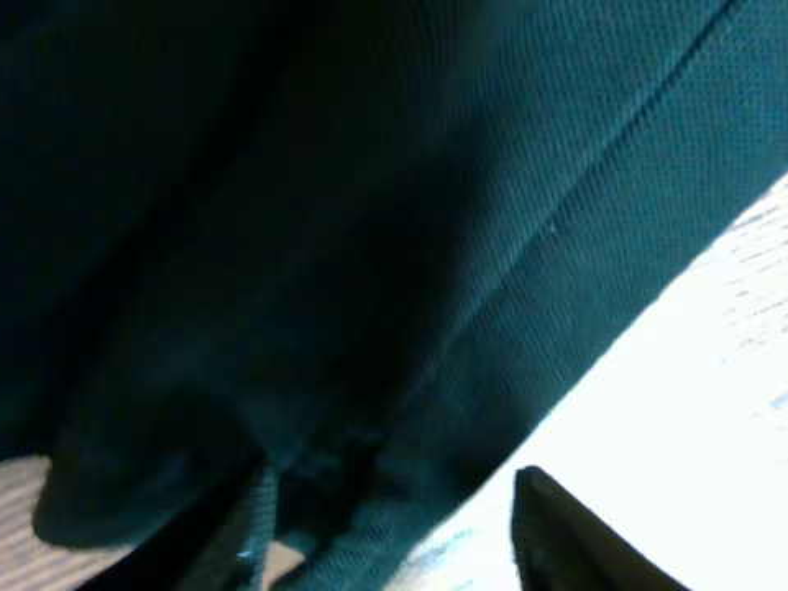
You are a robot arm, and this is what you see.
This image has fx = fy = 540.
Sideways move to line up with the black garment located at 304,224, please. (Unit: mm)
12 millimeters to the left
Tell me how far into the scene the black garment located at 304,224 sits, measured from the camera.
(a) 44 millimeters
(b) 74 millimeters
b
In this wrist-cam shot, should you move up or down to point straight at the black garment located at 304,224?
(a) down
(b) up
b
